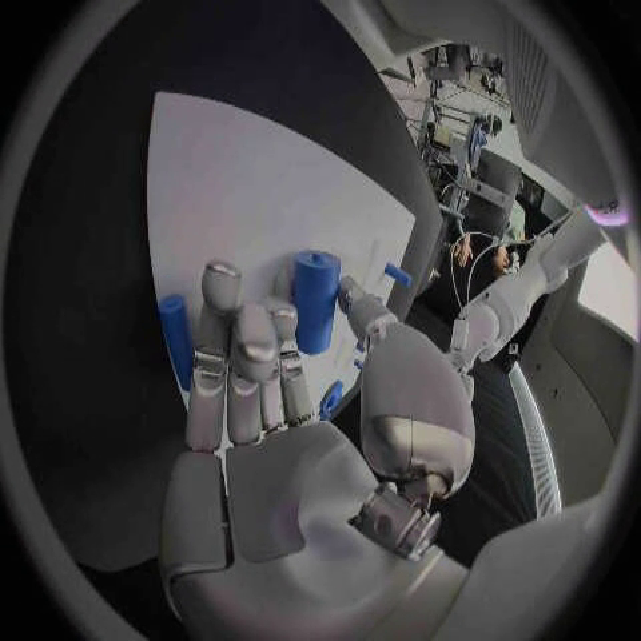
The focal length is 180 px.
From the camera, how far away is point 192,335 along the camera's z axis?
0.338 ft

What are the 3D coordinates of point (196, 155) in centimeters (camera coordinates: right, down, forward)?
(-6.0, -6.5, 6.2)

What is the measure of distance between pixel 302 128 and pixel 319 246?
3.15 inches

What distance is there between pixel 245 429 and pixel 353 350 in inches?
11.14

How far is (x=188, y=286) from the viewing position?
3.50 inches

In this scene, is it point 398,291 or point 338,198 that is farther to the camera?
point 398,291

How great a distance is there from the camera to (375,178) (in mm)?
171

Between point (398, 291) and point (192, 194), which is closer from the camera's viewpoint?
point (192, 194)

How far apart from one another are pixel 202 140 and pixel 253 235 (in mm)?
56

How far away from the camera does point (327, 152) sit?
0.117 m

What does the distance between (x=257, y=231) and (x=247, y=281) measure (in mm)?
28

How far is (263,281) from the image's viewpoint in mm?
129

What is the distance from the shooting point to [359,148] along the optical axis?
13.7cm

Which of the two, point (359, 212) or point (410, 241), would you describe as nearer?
point (359, 212)

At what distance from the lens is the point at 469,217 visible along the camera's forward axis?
2.832ft

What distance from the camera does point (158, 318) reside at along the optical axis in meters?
0.083

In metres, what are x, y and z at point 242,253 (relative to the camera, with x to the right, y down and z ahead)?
(-0.048, -0.035, 0.107)

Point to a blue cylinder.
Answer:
(315, 301)
